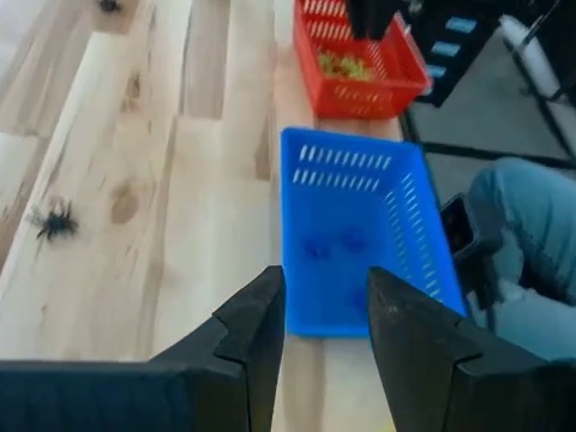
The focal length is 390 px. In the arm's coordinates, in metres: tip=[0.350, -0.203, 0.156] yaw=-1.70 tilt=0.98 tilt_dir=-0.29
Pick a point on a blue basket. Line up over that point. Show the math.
Blue basket: at (358, 240)
Spot straight below the gripper: (251, 400)
Offset right in the picture ≈ 0.081 m
Offset up in the picture ≈ 0.124 m
Picture right, in the arm's axes = (cos(yaw), sin(yaw)) = (cos(-1.70), sin(-1.70)) = (-0.129, -0.992)
Picture up, in the arm's axes = (-sin(yaw), cos(yaw)) = (0.992, -0.129)
Move = offset right * picture right + offset up * picture up = 0.081 * (-0.129, -0.992) + 0.124 * (0.992, -0.129) = (0.113, -0.096) m
Goal = tip + move = (0.350, -0.203) + (0.113, -0.096) = (0.463, -0.299) m
Distance to move = sqrt(0.113^2 + (-0.096)^2) = 0.148 m
Lined up before the move (within 0.02 m)? 0.148 >= 0.02, so no
